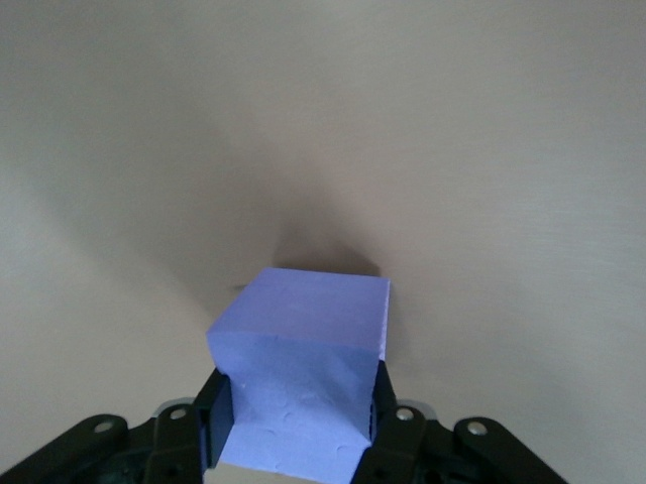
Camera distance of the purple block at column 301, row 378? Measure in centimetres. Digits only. 13.1
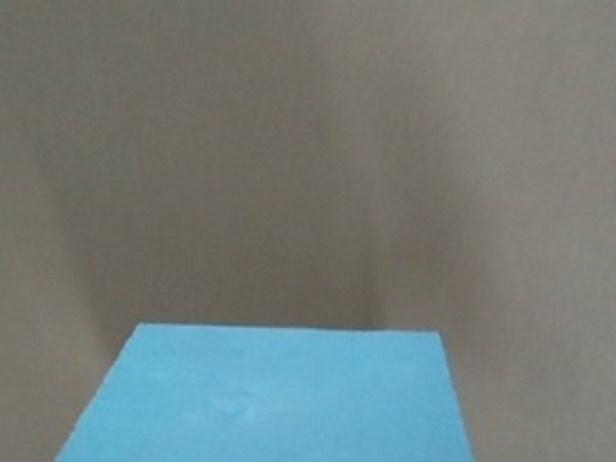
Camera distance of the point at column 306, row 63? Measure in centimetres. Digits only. 21.4
